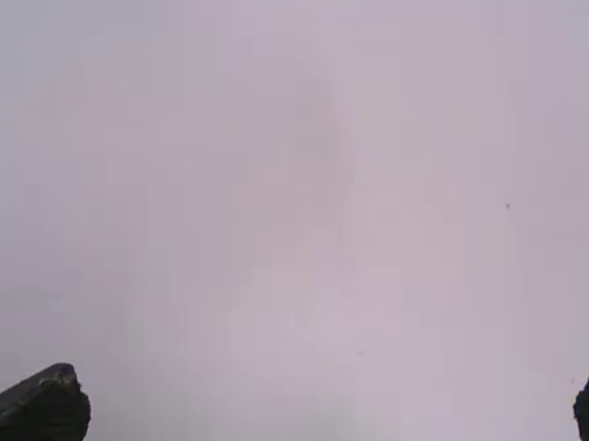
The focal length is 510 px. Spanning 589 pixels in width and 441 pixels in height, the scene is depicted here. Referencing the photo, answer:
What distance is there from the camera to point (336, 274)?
0.196 meters

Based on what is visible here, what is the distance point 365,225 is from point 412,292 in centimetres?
3.2

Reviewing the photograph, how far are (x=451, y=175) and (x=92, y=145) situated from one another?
14.8cm

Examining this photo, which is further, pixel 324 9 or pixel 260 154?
pixel 324 9

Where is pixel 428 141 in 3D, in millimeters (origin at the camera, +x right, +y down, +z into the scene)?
(60, -36, 226)

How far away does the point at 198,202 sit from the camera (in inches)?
7.70

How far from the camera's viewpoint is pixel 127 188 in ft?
0.631

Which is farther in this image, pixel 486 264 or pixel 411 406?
pixel 486 264

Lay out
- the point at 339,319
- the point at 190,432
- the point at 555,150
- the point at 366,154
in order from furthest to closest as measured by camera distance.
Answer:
the point at 555,150
the point at 366,154
the point at 339,319
the point at 190,432

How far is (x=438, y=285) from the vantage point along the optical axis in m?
0.202

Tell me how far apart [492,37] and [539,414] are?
182mm

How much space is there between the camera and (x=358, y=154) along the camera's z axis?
21.6 centimetres

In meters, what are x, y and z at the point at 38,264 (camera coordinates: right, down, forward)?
(-0.086, 0.015, 0.177)

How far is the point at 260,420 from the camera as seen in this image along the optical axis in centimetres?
17.3

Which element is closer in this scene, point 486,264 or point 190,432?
point 190,432

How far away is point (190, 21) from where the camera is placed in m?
0.224

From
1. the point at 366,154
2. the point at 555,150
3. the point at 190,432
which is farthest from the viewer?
the point at 555,150

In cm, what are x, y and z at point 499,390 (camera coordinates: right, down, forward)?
(7.8, 6.5, 19.2)

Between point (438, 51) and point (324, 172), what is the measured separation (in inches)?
3.66

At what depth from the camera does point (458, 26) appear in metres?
0.255

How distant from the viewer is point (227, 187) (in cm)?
20.0

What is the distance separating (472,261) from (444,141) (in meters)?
0.057

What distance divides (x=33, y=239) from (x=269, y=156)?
9.0 cm
